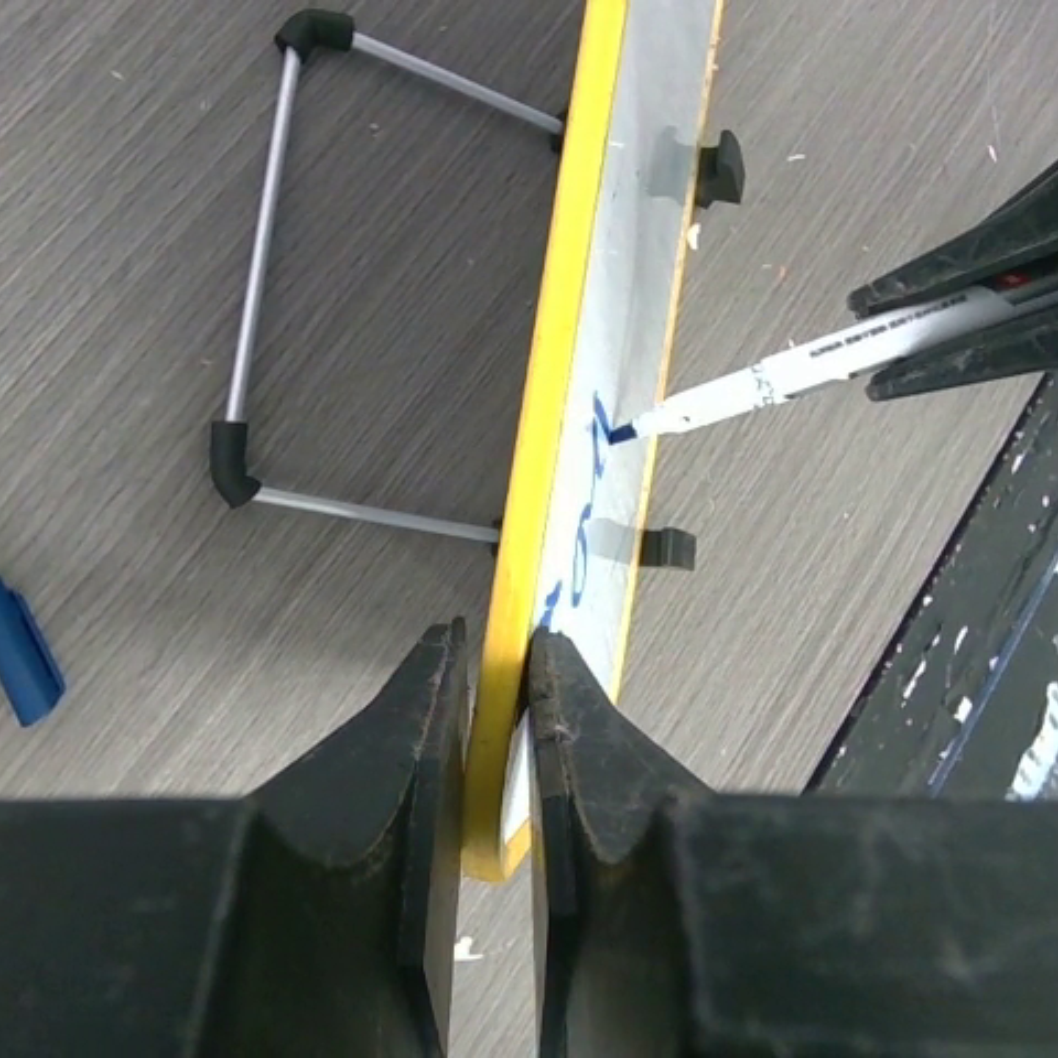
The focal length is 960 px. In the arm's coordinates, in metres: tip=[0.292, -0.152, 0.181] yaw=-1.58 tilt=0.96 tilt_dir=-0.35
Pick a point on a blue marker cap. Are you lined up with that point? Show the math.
Blue marker cap: at (16, 649)
Going straight down, the gripper lands at: (270, 596)
Error right in the image: about -0.071 m
Error up in the image: about -0.013 m
Image right, in the arm's axes = (cos(yaw), sin(yaw)) = (cos(-1.58), sin(-1.58)) = (-0.009, -1.000)
Image up, in the arm's axes = (-sin(yaw), cos(yaw)) = (1.000, -0.009)
Move = error right * image right + error up * image up = -0.071 * (-0.009, -1.000) + (-0.013) * (1.000, -0.009) = (-0.012, 0.071) m
Target = tip + move = (0.292, -0.152) + (-0.012, 0.071) = (0.280, -0.081) m
Distance to move = sqrt((-0.012)^2 + 0.071^2) = 0.072 m
Lined up (within 0.02 m)? 0.072 >= 0.02, so no
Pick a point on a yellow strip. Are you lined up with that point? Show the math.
Yellow strip: at (490, 858)
Going straight down, the gripper lands at: (270, 596)
Error right in the image: about -0.008 m (measured in the arm's xy plane; from this camera angle, the point appears right of the landing spot)
Error up in the image: about -0.027 m
Image right, in the arm's axes = (cos(yaw), sin(yaw)) = (cos(-1.58), sin(-1.58)) = (-0.009, -1.000)
Image up, in the arm's axes = (-sin(yaw), cos(yaw)) = (1.000, -0.009)
Move = error right * image right + error up * image up = -0.008 * (-0.009, -1.000) + (-0.027) * (1.000, -0.009) = (-0.027, 0.008) m
Target = tip + move = (0.292, -0.152) + (-0.027, 0.008) = (0.265, -0.144) m
Distance to move = sqrt((-0.027)^2 + 0.008^2) = 0.028 m
Lined up (within 0.02 m)? 0.028 >= 0.02, so no
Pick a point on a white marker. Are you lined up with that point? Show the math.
White marker: at (900, 331)
Going straight down, the gripper lands at: (270, 596)
Error right in the image: about 0.087 m
Error up in the image: about 0.058 m
Image right, in the arm's axes = (cos(yaw), sin(yaw)) = (cos(-1.58), sin(-1.58)) = (-0.009, -1.000)
Image up, in the arm's axes = (-sin(yaw), cos(yaw)) = (1.000, -0.009)
Move = error right * image right + error up * image up = 0.087 * (-0.009, -1.000) + 0.058 * (1.000, -0.009) = (0.057, -0.088) m
Target = tip + move = (0.292, -0.152) + (0.057, -0.088) = (0.349, -0.240) m
Distance to move = sqrt(0.057^2 + (-0.088)^2) = 0.105 m
Lined up (within 0.02 m)? 0.105 >= 0.02, so no
